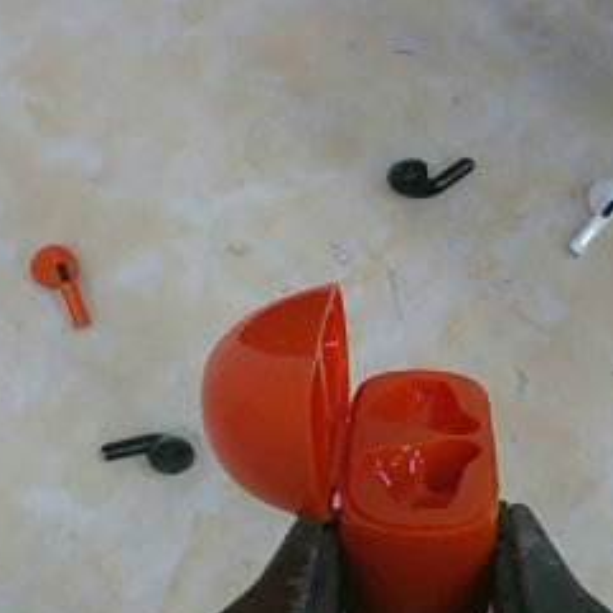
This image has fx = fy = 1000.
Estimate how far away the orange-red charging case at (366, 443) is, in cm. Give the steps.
Physical size ~ 5.1 cm
Edges: (260, 310), (489, 599)
Size in the image = sqrt((489 - 260)**2 + (599 - 310)**2) = 369 px
Distance from the camera = focal length * physical size / size in the image = 1000 * 5.1 / 369 = 13.8 cm
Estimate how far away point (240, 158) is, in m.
0.378
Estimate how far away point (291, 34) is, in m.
0.396
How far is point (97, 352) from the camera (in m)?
0.355
